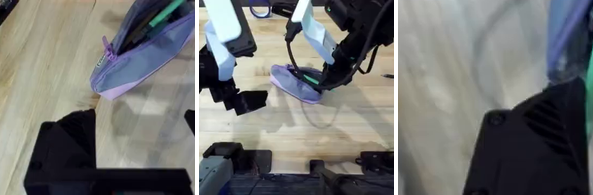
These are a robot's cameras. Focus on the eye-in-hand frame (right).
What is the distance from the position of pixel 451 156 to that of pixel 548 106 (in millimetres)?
227

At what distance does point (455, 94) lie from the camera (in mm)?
351

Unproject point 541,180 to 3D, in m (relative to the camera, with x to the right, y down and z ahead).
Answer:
(0.016, 0.028, 0.131)

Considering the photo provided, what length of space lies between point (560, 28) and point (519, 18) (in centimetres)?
11.0

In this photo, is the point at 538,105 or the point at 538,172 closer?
the point at 538,172

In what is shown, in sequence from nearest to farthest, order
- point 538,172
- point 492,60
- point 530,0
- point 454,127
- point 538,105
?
point 538,172 < point 538,105 < point 530,0 < point 492,60 < point 454,127

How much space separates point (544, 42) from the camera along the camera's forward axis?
11.93 inches

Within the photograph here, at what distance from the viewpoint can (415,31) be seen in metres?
0.34

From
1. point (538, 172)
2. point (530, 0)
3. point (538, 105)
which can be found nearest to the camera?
point (538, 172)

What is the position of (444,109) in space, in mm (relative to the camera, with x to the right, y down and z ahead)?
(-43, 10, 361)

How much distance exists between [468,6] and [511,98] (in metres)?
0.09

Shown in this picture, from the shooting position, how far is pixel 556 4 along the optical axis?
0.664 ft

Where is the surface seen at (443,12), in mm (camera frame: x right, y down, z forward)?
(-41, -70, 325)

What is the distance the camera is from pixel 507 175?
0.445 ft

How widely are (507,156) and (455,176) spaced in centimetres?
25.1

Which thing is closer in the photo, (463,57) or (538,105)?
(538,105)

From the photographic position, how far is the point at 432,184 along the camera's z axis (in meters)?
0.40

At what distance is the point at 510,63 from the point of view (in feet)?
1.05

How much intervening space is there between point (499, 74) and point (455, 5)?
0.07 m

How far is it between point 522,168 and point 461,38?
0.21 metres

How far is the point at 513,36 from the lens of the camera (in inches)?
12.22

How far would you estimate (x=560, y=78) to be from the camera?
22.5cm

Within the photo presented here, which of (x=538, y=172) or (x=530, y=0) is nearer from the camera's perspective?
(x=538, y=172)
